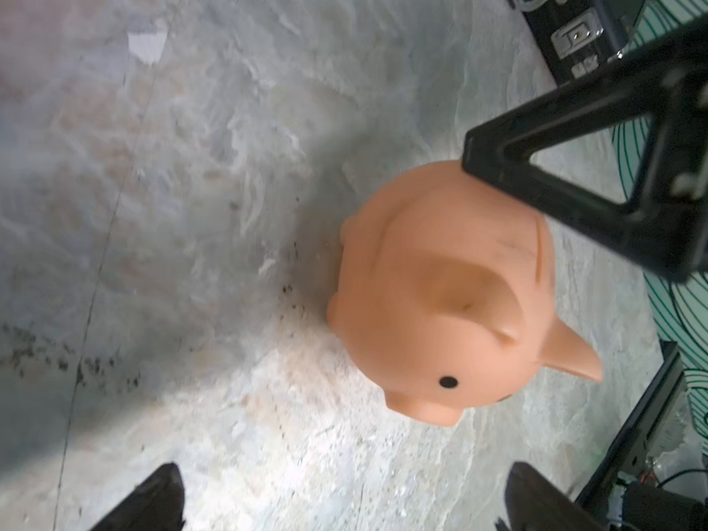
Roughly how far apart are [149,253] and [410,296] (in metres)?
0.119

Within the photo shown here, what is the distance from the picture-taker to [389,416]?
0.215 m

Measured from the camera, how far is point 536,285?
0.446 feet

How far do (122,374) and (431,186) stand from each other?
153 mm

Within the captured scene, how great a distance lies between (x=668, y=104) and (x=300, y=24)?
7.84 inches

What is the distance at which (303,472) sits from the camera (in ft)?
0.587

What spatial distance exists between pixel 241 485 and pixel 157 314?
88 millimetres

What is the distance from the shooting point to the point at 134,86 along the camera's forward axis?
16.1 cm

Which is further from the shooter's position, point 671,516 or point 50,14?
point 671,516

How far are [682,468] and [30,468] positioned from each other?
69.3cm

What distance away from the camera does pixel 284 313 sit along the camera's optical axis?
0.612ft

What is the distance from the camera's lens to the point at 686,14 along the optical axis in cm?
45.6

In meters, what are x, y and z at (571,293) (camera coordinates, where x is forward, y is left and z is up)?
(0.371, -0.233, -0.029)

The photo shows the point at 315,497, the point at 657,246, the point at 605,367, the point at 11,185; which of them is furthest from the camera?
the point at 605,367

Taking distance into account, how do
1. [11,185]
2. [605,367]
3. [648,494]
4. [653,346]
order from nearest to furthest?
[11,185]
[648,494]
[605,367]
[653,346]

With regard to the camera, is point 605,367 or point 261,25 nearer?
point 261,25

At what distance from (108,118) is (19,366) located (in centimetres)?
10.4

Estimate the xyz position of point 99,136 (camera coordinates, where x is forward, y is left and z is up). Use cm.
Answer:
(15.0, 11.4, 5.4)

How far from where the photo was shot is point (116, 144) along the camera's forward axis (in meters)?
0.153

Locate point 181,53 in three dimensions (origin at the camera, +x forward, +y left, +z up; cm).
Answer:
(17.6, 8.9, 10.1)

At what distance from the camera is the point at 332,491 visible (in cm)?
18.7

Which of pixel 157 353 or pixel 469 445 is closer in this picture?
pixel 157 353

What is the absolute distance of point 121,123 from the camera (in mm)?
155
